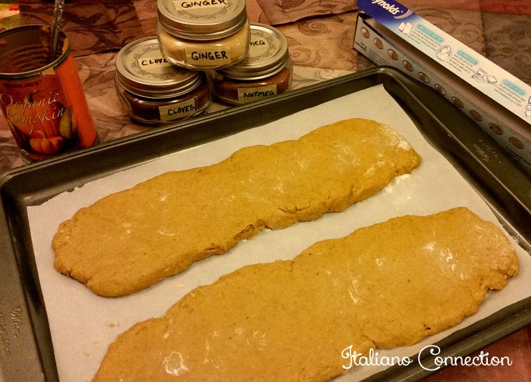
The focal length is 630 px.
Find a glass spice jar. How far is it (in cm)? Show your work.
Location: (157, 85)
Opposite edges: (115, 59), (202, 112)
Size in pixels = √((202 − 115)² + (112 − 59)²) = 102 px
Real size ≈ 8.5 cm
Distance = focal length × real size / size in pixels = 630 × 8.5 / 102 = 52.5 cm
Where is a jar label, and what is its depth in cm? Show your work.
Location: (208, 56)
Opposite edges: (186, 55), (229, 57)
Size in pixels = √((229 − 186)² + (57 − 55)²) = 43 px
Real size ≈ 3.5 cm
Distance = focal length × real size / size in pixels = 630 × 3.5 / 43 = 51.3 cm
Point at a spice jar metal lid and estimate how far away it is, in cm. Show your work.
Location: (152, 71)
Opposite edges: (115, 57), (193, 88)
Size in pixels = √((193 − 115)² + (88 − 57)²) = 84 px
Real size ≈ 6.9 cm
Distance = focal length × real size / size in pixels = 630 × 6.9 / 84 = 51.8 cm
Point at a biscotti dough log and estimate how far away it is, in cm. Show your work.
Location: (225, 204)
Opposite edges: (55, 265), (405, 143)
Size in pixels = √((405 − 55)² + (265 − 143)²) = 371 px
Real size ≈ 28.4 cm
Distance = focal length × real size / size in pixels = 630 × 28.4 / 371 = 48.2 cm
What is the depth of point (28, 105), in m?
0.457
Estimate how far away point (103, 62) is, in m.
0.614
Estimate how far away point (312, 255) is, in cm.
45.3
